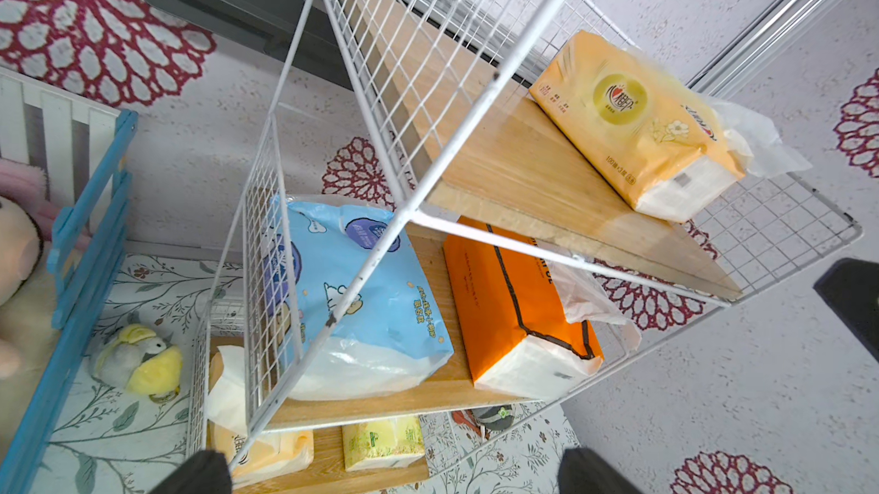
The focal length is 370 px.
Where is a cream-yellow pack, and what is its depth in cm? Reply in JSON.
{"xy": [643, 127], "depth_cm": 22.5}
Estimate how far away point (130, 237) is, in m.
0.518
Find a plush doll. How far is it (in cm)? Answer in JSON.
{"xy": [138, 364], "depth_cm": 36.6}
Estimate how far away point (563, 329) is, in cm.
28.2
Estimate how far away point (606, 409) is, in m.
0.746
